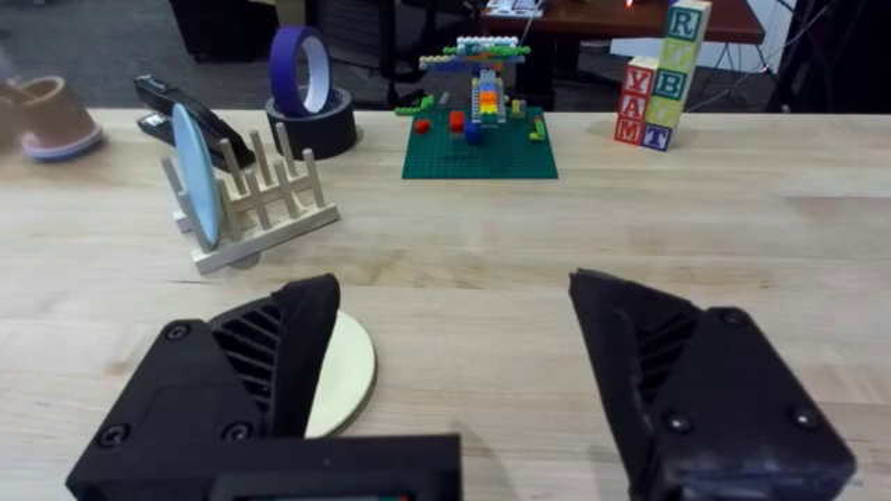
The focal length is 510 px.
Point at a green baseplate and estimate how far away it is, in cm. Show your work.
Location: (506, 157)
Endpoints: (408, 143), (549, 143)
Apparent size = 549 - 408 = 141 px
Physical size ≈ 15.8 cm
Depth = focal length × physical size / apparent size = 510 × 15.8 / 141 = 57.1 cm
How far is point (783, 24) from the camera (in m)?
2.114
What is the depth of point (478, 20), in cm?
130.3
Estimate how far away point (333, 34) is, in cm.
192.0
